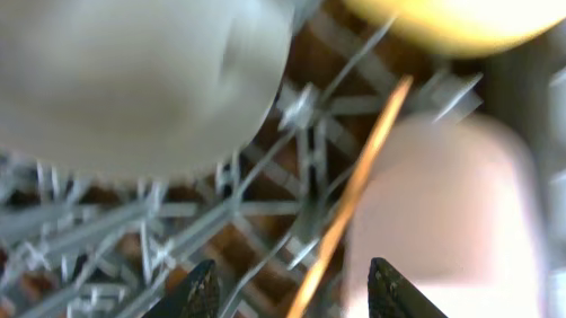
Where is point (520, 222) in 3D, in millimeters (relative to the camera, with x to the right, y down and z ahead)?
(79, 21, 119)

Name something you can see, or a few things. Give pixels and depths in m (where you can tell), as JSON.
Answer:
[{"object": "plate", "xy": [103, 47]}, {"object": "chopstick", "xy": [347, 211], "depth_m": 0.159}]

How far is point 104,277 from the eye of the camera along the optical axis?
0.780ft

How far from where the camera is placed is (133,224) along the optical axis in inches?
8.52

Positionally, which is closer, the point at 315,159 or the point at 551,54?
the point at 551,54

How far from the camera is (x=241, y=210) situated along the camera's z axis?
0.215 metres

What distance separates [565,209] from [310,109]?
127 millimetres

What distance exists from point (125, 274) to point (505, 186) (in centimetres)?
21.6

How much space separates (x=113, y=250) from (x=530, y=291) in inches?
8.72

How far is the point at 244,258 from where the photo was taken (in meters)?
0.229

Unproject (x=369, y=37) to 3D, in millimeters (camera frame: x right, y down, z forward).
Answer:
(48, -68, 200)

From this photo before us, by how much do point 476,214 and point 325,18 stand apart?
0.137 metres

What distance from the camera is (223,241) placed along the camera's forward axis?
0.229 meters

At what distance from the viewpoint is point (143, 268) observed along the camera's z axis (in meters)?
0.232

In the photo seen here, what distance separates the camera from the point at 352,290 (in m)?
0.123

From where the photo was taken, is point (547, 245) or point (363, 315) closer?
point (363, 315)

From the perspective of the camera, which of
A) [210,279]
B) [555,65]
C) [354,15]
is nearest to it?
[210,279]

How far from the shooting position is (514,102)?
16.7 cm
